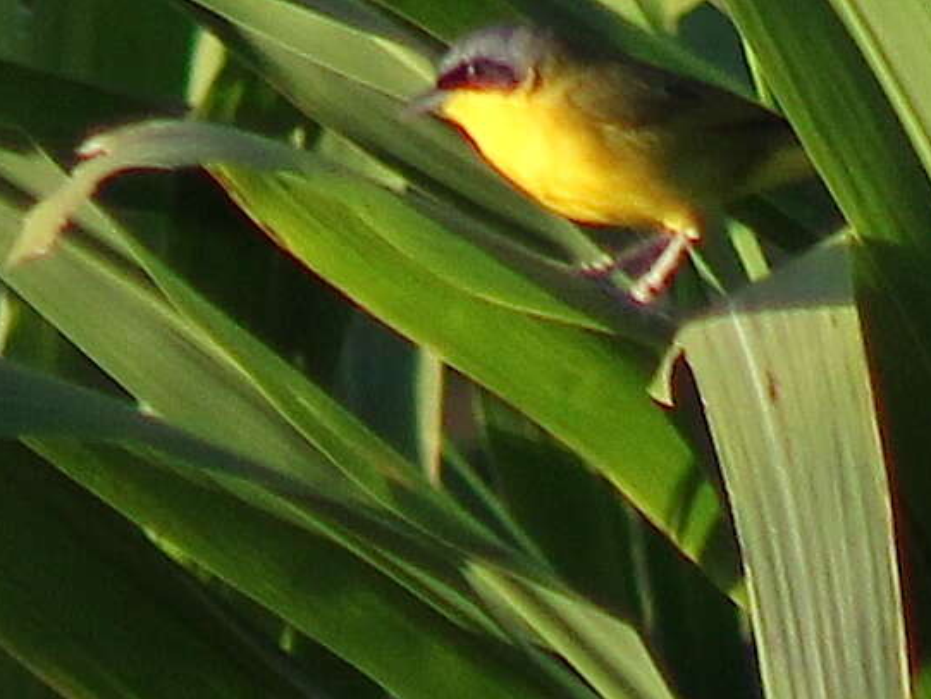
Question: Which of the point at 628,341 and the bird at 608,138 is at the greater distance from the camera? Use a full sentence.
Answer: For the point at 628,341 versus the bird at 608,138, the deeper object is the bird at 608,138.

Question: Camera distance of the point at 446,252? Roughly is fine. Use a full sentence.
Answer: The estimated depth of the point at 446,252 from the camera is 103 cm.

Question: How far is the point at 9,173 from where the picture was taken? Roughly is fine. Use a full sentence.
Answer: The photo places the point at 9,173 at a depth of 106 cm.

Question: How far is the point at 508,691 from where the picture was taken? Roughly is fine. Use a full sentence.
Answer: The distance from the camera to the point at 508,691 is 105 cm.

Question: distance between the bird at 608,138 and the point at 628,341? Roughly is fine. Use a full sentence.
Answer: The bird at 608,138 and the point at 628,341 sit about 28 cm from each other.

